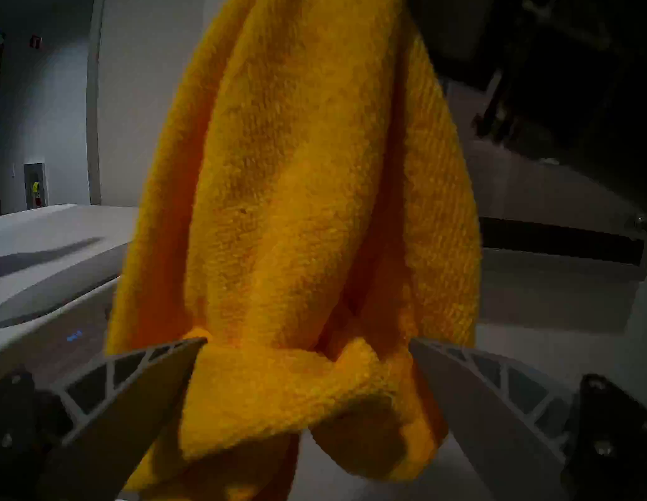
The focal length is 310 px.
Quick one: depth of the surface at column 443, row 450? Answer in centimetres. 46.1 cm
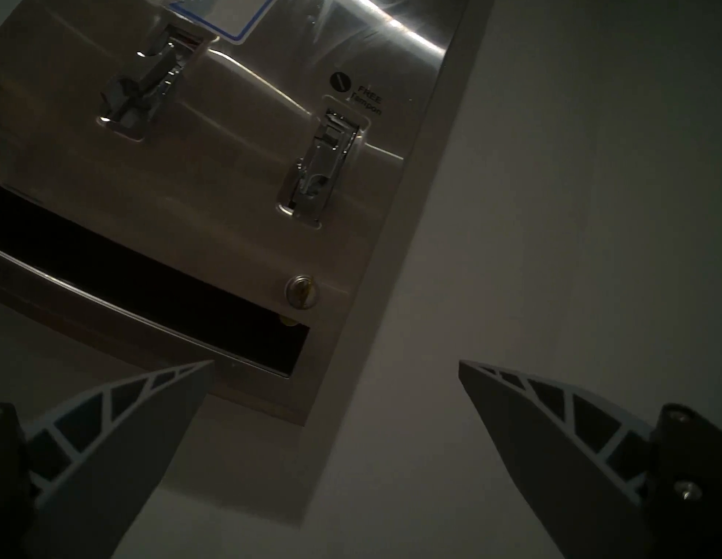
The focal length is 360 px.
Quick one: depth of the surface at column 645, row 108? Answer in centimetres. 40.7 cm
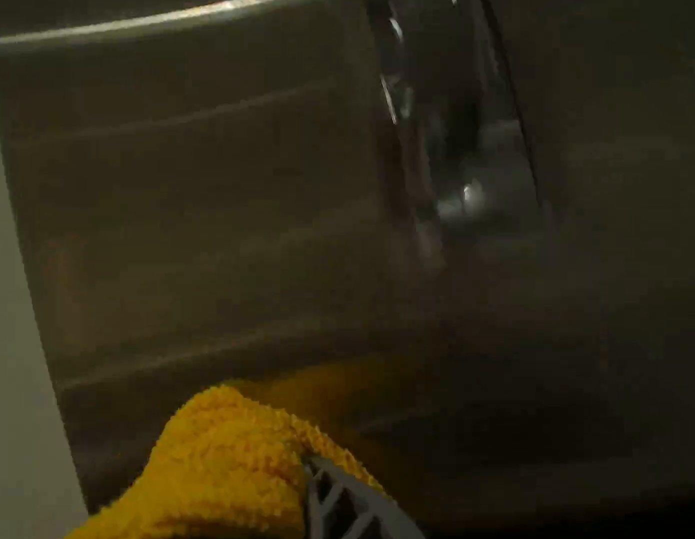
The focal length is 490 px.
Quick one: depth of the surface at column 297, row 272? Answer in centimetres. 11.5 cm
